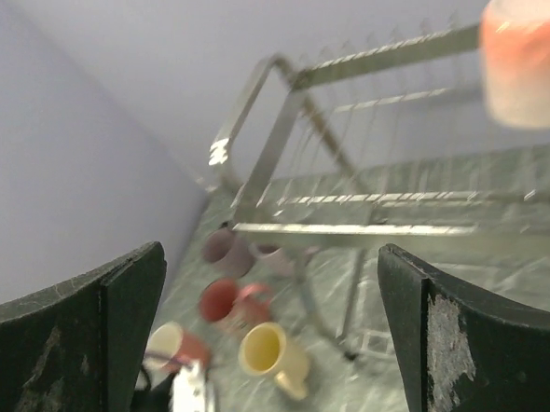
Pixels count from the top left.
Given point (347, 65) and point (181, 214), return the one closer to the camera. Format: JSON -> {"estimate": "point (347, 65)"}
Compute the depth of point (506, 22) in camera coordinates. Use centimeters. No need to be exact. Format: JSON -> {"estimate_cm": 25}
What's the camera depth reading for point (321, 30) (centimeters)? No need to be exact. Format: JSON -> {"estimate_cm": 58}
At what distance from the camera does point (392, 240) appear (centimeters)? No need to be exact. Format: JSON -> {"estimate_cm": 27}
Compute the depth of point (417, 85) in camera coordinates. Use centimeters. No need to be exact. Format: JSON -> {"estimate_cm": 63}
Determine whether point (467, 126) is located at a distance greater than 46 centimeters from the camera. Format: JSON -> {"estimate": true}
